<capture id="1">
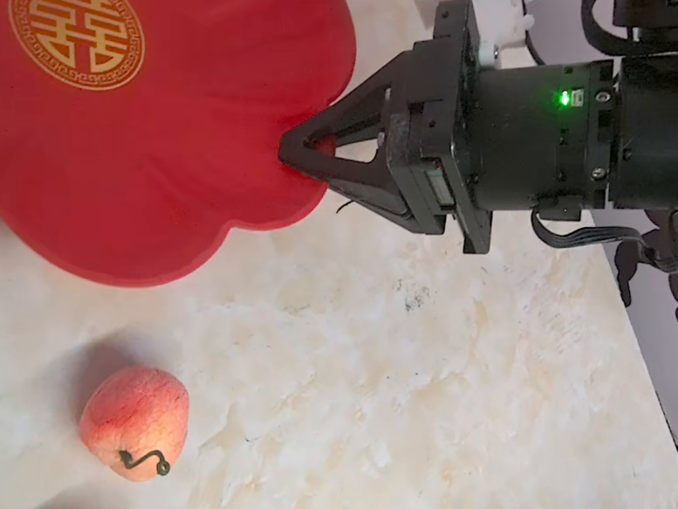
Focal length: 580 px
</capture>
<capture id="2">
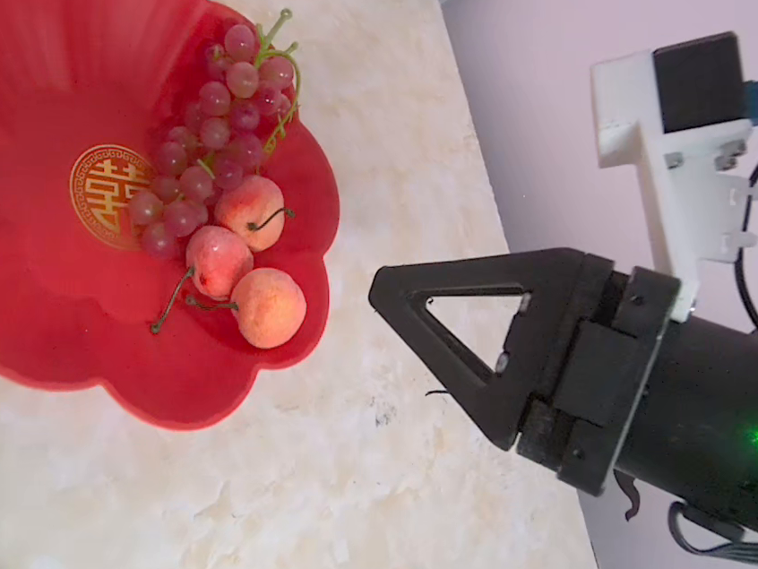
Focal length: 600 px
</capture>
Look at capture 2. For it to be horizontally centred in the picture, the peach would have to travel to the right.
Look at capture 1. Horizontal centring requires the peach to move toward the right.
